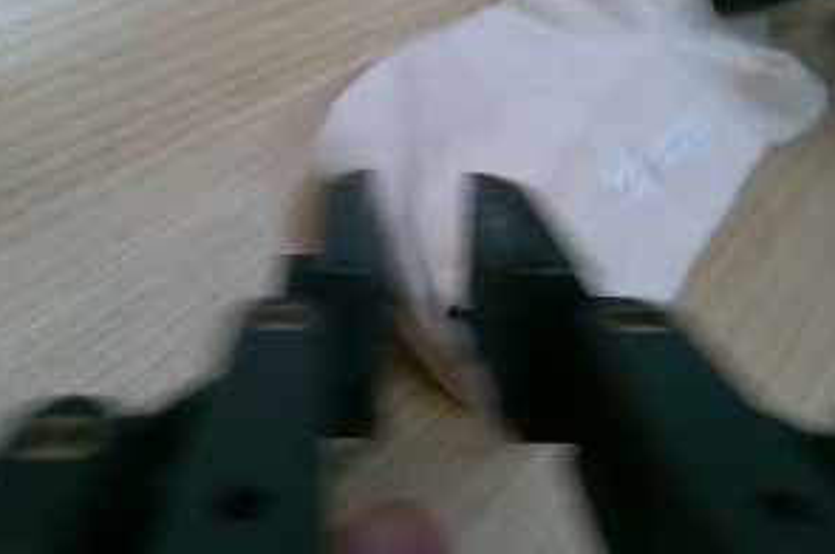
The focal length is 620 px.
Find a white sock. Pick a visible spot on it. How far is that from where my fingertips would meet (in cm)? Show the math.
Where the fingertips would meet: pixel (412, 255), depth ≈ 11.4 cm
White sock: pixel (595, 94), depth ≈ 16.2 cm
Ahead = object depth - fingertip depth = 16.2 - 11.4 = 4.8 cm
Right of the fingertips ≈ 5.3 cm
Down from the fingertips ≈ -3.9 cm
Straight-line distance = sqrt(ahead^2 + right^2 + down^2) = sqrt(4.8^2 + 5.3^2 + (-3.9)^2) = 8.1 cm
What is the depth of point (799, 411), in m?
0.129
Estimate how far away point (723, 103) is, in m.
0.177
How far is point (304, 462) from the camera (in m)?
0.052
